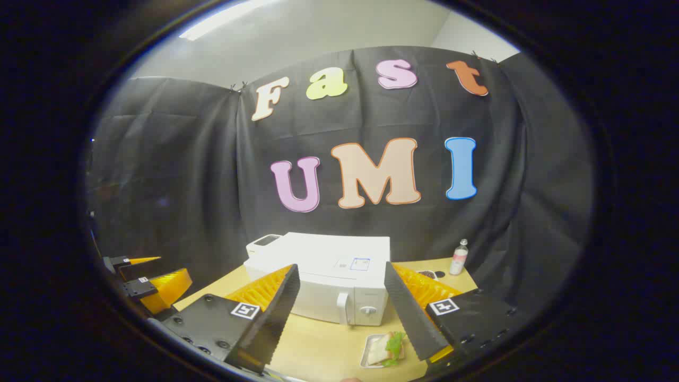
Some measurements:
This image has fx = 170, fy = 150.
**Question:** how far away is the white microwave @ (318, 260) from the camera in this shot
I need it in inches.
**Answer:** 17.6 in

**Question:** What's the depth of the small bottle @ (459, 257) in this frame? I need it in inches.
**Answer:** 19.9 in

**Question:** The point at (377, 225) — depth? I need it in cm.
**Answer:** 73.4 cm

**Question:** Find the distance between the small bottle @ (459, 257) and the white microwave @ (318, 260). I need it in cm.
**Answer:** 54.8 cm

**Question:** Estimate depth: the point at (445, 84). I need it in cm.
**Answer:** 49.6 cm

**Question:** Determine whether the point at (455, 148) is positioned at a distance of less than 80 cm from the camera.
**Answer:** yes

